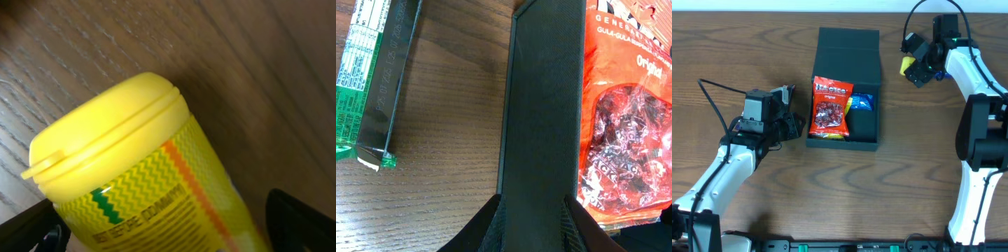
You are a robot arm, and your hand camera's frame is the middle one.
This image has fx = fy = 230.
- Up/down to aim the jaws at the green foil-wrapped bar at pixel (366, 77) (camera frame): up
- end effector approach offset of the green foil-wrapped bar at pixel (366, 77): 44mm
- left-right and up-down from the tool axis to the red bag at pixel (635, 120): 62mm to the right, 16mm up
